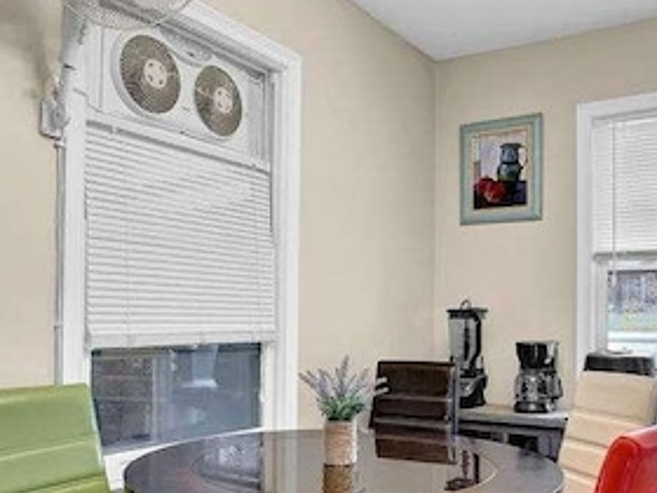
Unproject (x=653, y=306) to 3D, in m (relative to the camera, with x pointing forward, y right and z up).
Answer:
(3.22, 1.52, -0.28)

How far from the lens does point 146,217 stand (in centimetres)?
230

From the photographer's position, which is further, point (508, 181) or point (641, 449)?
point (508, 181)

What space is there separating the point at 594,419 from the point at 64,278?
1.65 meters

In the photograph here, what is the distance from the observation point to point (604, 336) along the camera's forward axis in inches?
130

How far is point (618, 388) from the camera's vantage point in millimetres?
2146

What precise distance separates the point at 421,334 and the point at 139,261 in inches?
72.5

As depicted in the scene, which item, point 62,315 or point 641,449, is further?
point 62,315

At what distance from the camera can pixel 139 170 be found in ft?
7.55

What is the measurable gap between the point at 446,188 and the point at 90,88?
84.7 inches

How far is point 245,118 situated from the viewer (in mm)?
2779

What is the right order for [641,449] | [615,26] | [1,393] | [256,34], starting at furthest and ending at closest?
[615,26], [256,34], [1,393], [641,449]

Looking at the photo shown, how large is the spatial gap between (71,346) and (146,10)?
0.91 metres

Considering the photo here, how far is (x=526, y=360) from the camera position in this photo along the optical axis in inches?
126

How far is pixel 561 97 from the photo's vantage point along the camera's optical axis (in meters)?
3.52

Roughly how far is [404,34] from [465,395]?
71.3 inches

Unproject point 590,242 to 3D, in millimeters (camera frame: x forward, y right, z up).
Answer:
(3362, 1262, 9)

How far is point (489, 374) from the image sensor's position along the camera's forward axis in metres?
3.58

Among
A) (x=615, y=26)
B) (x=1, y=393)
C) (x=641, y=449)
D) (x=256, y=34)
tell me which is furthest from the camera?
(x=615, y=26)

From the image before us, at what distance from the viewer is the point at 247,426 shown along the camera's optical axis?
2.71m

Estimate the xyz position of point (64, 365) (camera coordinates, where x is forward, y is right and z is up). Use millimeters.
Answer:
(1963, -720, -331)

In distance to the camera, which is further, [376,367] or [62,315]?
[376,367]

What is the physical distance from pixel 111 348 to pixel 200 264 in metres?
0.45
